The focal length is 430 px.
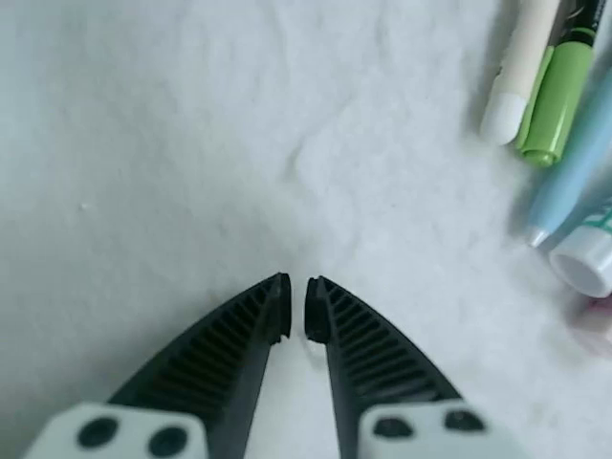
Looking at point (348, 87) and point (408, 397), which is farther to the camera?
point (348, 87)

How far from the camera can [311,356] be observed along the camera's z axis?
137 millimetres

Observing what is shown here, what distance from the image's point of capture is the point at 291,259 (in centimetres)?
13.6

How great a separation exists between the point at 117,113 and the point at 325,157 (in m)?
0.068

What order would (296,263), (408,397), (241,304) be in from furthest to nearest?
(296,263) → (241,304) → (408,397)

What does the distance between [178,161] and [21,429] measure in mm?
94

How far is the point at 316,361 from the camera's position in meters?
0.136

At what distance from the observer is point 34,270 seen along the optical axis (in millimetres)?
132

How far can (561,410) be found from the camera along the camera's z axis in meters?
0.136

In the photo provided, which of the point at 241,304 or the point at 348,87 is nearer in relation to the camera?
the point at 241,304

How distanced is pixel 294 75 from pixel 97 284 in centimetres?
9.0

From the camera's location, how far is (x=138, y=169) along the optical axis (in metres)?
0.136

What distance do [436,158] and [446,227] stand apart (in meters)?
0.023

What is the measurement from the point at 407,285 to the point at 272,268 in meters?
0.044

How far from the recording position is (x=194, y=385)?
8.7cm

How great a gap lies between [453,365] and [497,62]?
0.330ft

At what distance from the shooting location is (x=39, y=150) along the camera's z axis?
0.135 metres

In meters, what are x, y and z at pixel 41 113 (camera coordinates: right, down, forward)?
(-0.086, -0.037, 0.136)

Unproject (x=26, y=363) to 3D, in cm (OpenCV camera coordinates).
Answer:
(-8.7, 4.1, 13.0)

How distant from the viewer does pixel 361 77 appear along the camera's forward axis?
0.141 m

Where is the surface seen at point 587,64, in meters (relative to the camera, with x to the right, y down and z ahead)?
(0.085, -0.052, 0.134)

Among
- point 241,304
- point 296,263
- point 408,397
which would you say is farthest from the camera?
point 296,263

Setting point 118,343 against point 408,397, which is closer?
point 408,397
